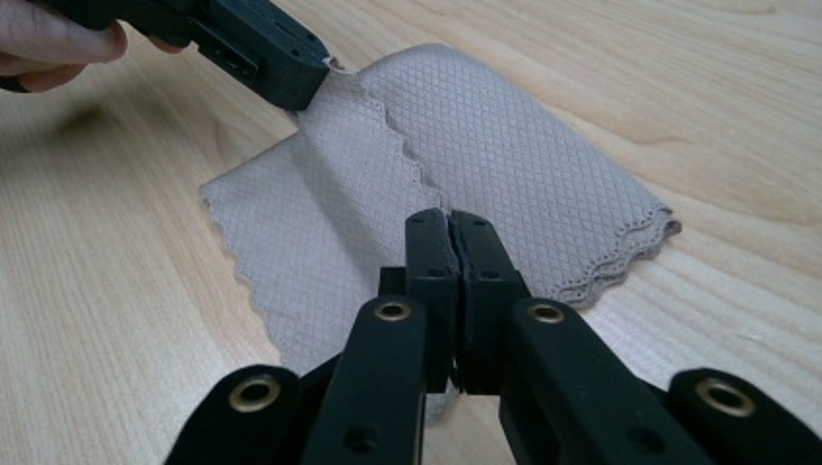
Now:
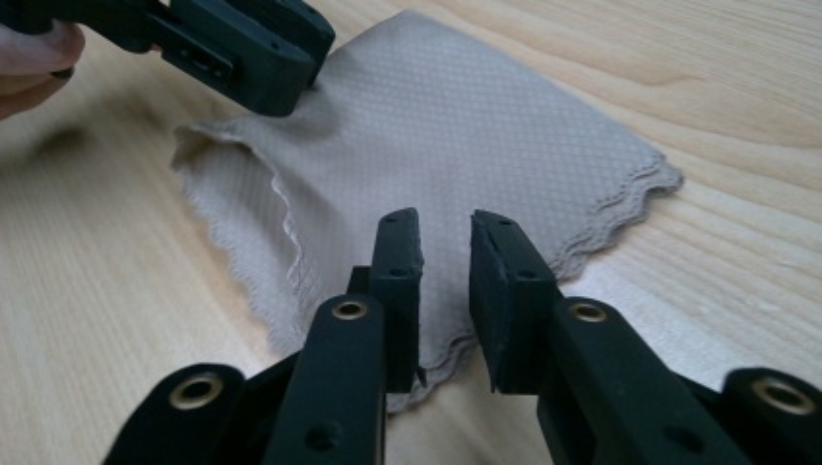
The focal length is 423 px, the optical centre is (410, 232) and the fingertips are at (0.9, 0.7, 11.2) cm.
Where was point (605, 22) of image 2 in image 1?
[603, 74]
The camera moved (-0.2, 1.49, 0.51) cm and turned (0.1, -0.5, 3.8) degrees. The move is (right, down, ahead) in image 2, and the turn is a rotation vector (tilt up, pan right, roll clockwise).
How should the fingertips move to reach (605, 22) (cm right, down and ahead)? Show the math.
Same point in image 1: (603, 74)
Lens distortion: small
With the camera's turn undone = (603, 74) rotated by (-0.1, 0.5, -3.8) degrees = (596, 62)
Disparity in y = 62 - 22 = 40 px
Pixels from centre = 62 - 232 = -170 px
Depth = (focal length * move down - pixels from centre * move ahead) / disparity = (423 * 1.49 - (-170) * 0.51) / 40 = (630.27 - (-86.7)) / 40 = 716.97 / 40 = 17.9 cm
Right of the camera ≈ 8.4 cm
Down from the camera ≈ -9.0 cm
Offset = (right, down, depth) - fingertips = (8.4, -9.0, 17.9) - (0.9, 0.7, 11.2) = (7.5, -9.7, 6.7) cm
Is that point where the fingertips would close? no
